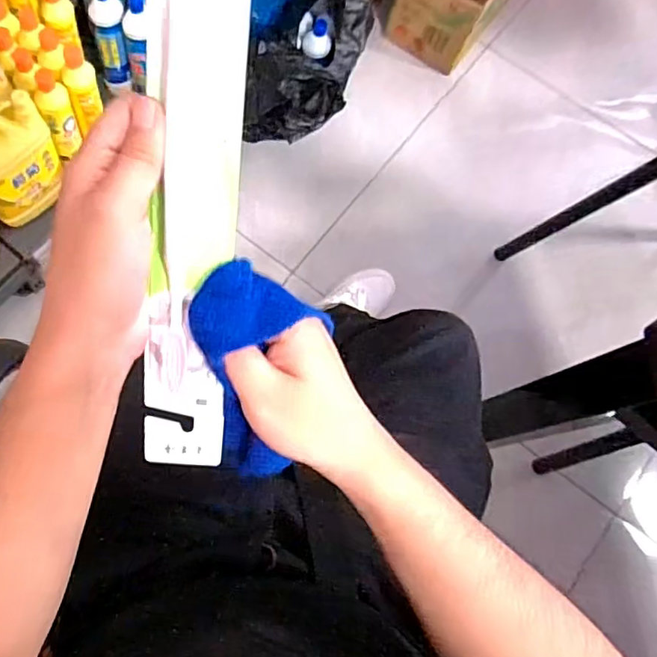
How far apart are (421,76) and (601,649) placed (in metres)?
1.335

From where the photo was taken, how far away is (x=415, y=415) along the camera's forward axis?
1.881 ft

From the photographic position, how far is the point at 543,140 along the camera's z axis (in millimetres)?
1460

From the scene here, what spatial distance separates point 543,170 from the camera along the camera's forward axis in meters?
1.434

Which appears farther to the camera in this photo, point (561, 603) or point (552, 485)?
point (552, 485)

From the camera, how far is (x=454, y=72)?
57.27 inches

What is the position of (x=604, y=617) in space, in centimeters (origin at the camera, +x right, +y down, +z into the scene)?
(52.3, 57.7, 118.5)

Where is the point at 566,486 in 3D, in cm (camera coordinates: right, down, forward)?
(43.9, 31.6, 117.2)

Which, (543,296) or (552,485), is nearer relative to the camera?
(552,485)

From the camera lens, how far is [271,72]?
1112 millimetres

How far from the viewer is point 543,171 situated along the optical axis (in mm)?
1430

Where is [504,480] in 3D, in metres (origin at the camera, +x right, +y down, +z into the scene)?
(0.324, 0.303, 1.152)

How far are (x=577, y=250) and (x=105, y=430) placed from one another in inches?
60.00

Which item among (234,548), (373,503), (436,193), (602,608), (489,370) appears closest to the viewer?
(373,503)

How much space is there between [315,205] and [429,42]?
1.567 ft

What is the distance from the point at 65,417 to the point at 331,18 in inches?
44.87

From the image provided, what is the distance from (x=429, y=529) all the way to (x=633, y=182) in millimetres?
845

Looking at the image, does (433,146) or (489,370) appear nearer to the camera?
(489,370)

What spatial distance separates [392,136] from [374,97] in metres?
0.094

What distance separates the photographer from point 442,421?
1.904ft

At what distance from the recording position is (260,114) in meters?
1.127

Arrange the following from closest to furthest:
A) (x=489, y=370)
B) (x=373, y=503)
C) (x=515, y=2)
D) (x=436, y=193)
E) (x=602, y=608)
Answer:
(x=373, y=503) → (x=489, y=370) → (x=602, y=608) → (x=436, y=193) → (x=515, y=2)

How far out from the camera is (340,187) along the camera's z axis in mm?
1286
